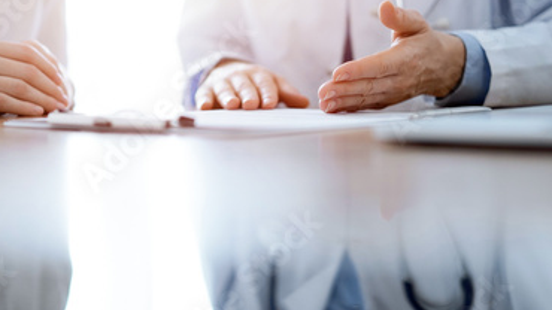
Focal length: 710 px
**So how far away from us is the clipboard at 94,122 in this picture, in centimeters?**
I'd estimate 59 centimeters.

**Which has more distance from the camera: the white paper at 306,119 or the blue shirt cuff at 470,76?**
The blue shirt cuff.

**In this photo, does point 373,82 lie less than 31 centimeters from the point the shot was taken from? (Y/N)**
N

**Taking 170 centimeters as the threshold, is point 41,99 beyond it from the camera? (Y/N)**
N

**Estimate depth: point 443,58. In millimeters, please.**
Close to 797 millimeters.

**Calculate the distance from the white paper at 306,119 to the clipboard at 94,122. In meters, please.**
approx 0.18 meters

